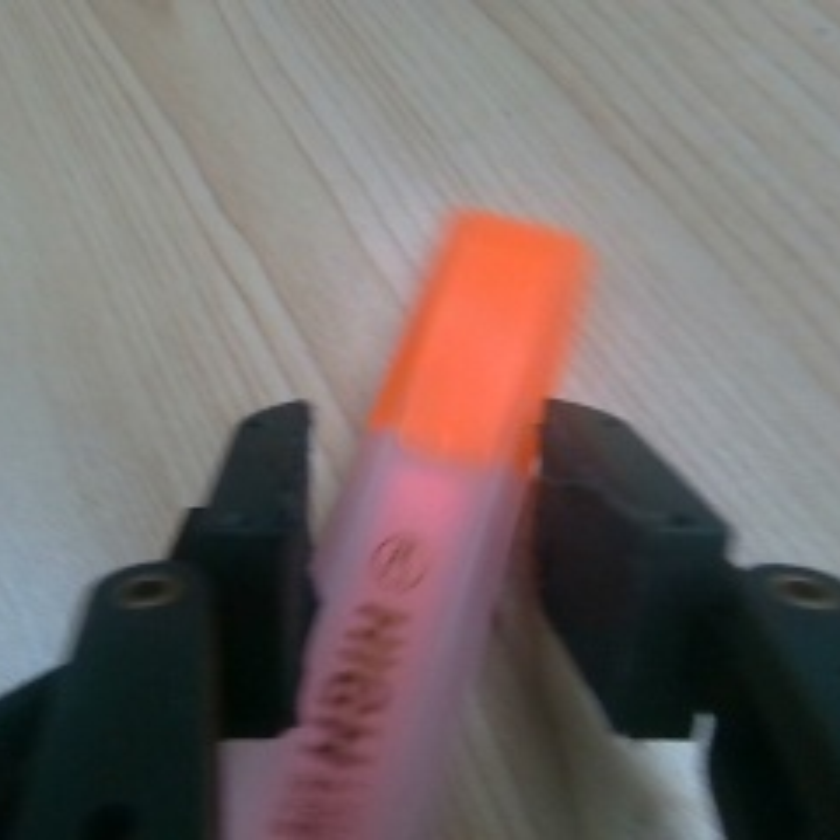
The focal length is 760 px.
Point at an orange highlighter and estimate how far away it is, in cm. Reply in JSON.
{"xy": [418, 533], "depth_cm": 8.5}
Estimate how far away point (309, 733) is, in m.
0.077
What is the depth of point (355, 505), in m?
0.087
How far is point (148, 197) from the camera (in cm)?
14.3
